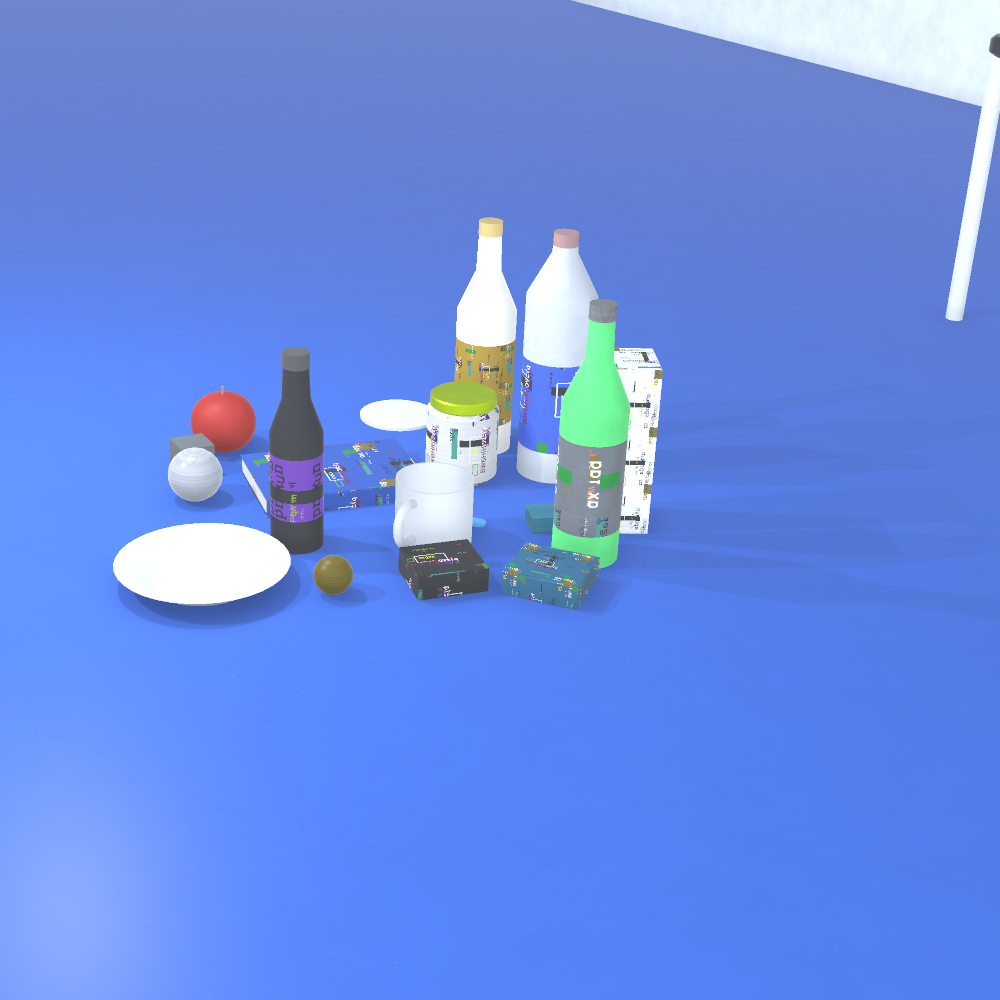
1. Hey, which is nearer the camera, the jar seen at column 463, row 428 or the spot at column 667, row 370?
jar seen at column 463, row 428
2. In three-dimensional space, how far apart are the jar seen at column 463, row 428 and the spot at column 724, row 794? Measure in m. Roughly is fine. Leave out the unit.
0.7
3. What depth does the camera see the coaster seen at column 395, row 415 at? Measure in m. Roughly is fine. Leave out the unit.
2.2
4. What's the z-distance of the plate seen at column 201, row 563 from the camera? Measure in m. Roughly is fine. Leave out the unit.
1.8
